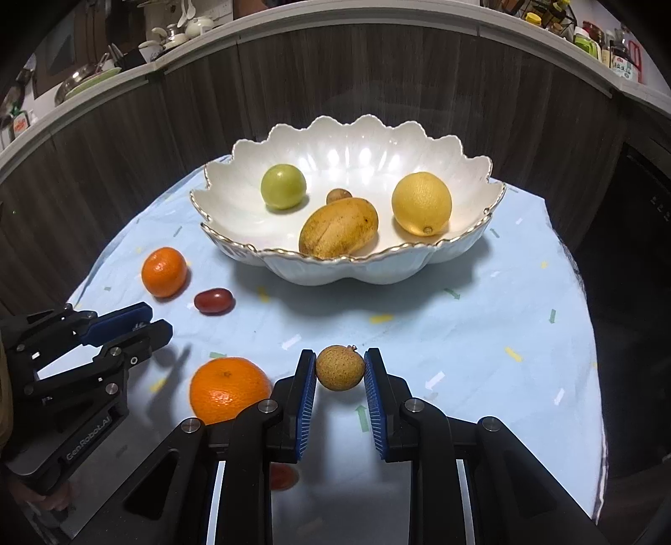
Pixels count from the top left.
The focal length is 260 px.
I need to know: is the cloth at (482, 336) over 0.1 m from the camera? Yes
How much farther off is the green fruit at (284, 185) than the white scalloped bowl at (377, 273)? 0.090 m
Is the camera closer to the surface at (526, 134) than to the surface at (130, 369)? No
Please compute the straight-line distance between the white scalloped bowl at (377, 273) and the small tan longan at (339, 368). 0.061 m
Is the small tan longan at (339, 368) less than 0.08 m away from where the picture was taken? No
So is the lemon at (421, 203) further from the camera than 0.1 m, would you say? Yes
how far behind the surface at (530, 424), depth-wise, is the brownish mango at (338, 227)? 0.075 m
